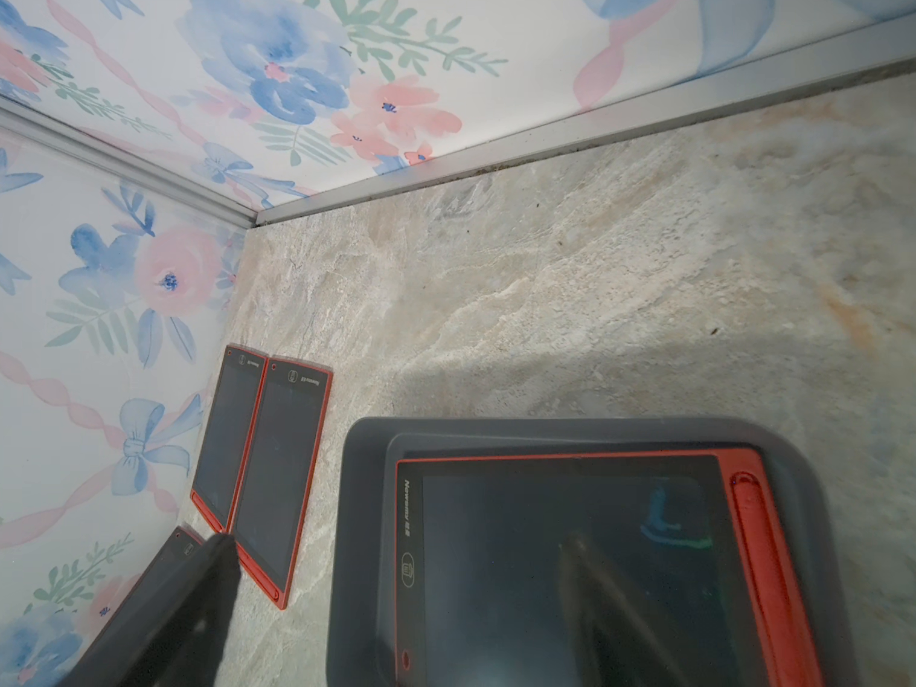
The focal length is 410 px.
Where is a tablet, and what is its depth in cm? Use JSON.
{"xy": [602, 567], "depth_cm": 7.8}
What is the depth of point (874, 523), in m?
0.157
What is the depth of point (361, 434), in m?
0.338
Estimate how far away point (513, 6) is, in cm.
24.1
